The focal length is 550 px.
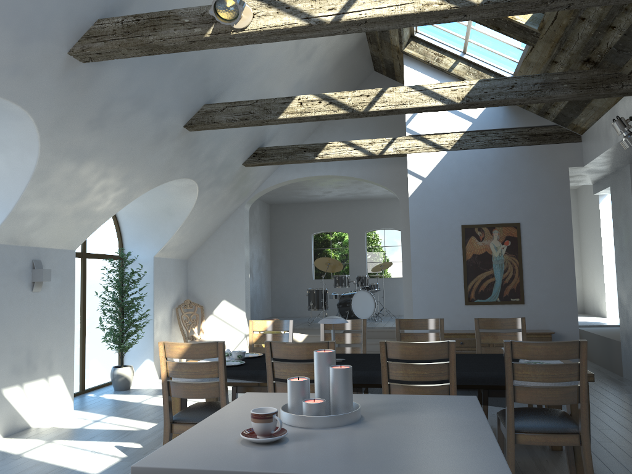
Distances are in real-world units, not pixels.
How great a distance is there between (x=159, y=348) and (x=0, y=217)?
2386 millimetres

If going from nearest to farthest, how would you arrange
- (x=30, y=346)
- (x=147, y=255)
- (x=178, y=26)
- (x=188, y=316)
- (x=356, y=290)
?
(x=178, y=26) → (x=30, y=346) → (x=147, y=255) → (x=188, y=316) → (x=356, y=290)

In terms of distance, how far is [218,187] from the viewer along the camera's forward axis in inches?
311

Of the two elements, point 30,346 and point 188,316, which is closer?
point 30,346

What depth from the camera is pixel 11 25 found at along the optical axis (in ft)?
11.5

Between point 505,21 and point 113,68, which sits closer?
point 113,68

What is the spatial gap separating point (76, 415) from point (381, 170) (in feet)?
18.1

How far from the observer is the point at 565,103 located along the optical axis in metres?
6.38

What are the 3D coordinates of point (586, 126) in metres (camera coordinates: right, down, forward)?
(3.31, -1.35, 6.70)

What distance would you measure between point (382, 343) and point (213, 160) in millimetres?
4434

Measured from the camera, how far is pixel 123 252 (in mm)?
7446

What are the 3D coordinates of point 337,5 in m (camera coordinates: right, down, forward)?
(0.14, -1.54, 3.64)

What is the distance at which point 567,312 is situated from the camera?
22.6 ft

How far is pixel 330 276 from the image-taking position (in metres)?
14.1

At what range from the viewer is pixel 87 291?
7.37m

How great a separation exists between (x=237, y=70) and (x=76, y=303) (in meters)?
3.71

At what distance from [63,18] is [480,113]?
5.27m

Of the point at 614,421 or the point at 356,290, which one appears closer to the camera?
the point at 614,421

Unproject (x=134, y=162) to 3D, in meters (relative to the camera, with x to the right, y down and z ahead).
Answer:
(-1.92, -0.79, 5.80)

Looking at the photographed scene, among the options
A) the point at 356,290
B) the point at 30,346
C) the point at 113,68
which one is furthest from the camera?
the point at 356,290

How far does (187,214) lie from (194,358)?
14.8ft

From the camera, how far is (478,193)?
721 centimetres

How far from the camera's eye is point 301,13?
3687mm
